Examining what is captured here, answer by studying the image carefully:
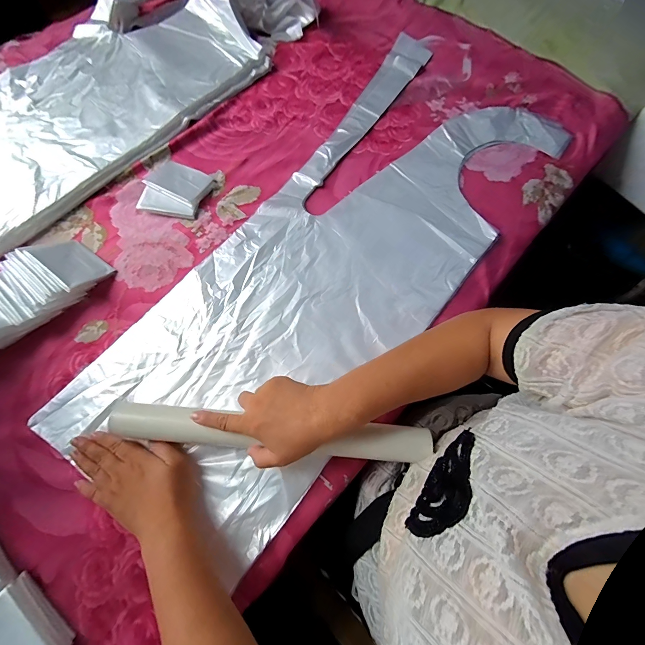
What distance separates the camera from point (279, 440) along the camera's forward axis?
29.9 cm

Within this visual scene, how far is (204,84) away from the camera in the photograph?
1.761 ft

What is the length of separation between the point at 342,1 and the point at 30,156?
0.661 metres

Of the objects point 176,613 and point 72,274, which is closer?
point 176,613

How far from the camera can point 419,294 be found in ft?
1.413

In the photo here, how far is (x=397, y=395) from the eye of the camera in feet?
1.005

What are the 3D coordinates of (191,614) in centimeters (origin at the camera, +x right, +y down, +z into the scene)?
(-11.2, 24.9, 26.0)

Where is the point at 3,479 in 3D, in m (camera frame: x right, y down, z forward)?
(-0.364, 0.179, 0.348)

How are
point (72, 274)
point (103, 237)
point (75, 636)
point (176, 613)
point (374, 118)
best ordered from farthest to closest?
point (374, 118) > point (103, 237) > point (72, 274) > point (75, 636) > point (176, 613)

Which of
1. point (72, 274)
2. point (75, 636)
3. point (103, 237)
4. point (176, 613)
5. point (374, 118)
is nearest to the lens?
point (176, 613)

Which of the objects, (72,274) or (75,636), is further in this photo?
(72,274)

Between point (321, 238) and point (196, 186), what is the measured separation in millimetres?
214

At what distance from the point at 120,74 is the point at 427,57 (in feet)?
1.832

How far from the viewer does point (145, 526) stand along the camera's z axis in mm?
309

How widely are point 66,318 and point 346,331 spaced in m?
0.382

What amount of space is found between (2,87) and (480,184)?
821 millimetres

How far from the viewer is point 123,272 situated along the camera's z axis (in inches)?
17.29

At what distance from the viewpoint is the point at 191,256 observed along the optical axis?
1.474ft

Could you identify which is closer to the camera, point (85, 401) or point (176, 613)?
point (176, 613)

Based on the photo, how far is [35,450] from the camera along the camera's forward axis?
36.1cm

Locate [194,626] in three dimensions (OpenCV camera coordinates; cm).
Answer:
(-10.7, 25.5, 25.5)

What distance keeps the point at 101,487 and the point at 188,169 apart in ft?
1.485

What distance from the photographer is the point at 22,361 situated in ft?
1.309
